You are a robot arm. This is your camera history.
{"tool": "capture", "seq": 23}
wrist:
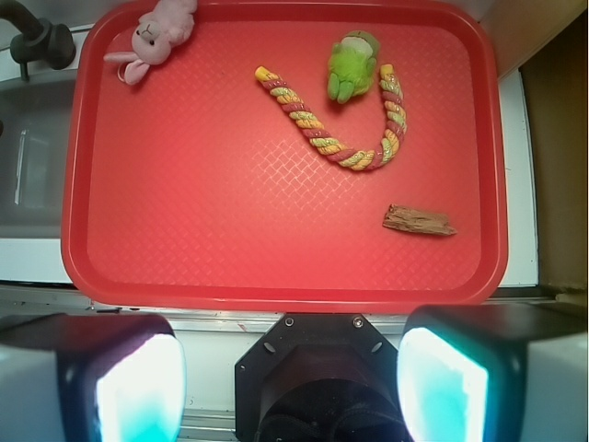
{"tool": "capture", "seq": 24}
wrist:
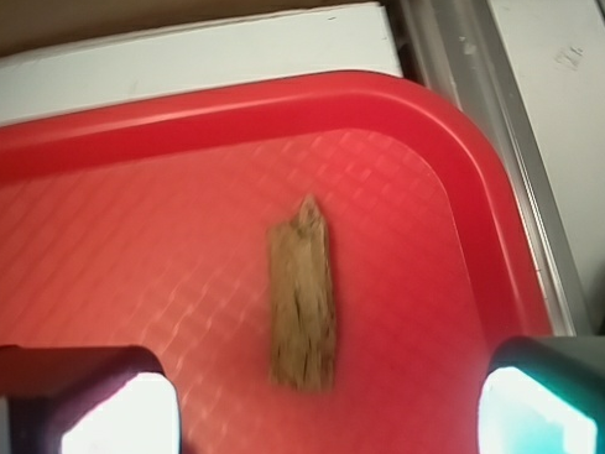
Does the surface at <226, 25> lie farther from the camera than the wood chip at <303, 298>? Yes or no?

yes

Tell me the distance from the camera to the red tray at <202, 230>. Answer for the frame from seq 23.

~288mm

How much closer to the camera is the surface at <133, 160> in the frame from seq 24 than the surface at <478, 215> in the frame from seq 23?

129mm

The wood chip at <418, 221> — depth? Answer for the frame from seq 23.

~273mm

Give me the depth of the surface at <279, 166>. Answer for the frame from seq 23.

~290mm

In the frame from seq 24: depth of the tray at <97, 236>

~148mm

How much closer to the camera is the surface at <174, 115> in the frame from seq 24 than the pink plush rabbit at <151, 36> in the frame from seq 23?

133mm

